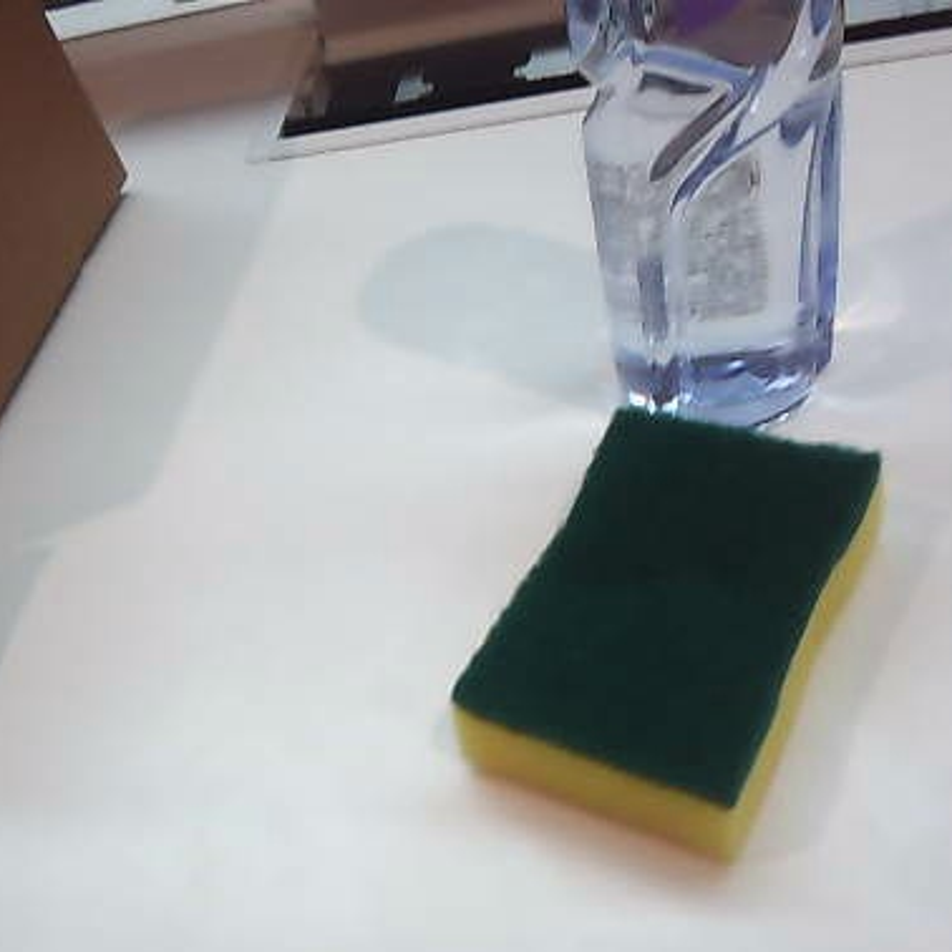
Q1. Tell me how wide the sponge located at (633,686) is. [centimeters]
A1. About 6.7 centimeters

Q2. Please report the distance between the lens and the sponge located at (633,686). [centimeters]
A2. About 26.1 centimeters

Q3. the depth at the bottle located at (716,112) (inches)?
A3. About 10.2 inches

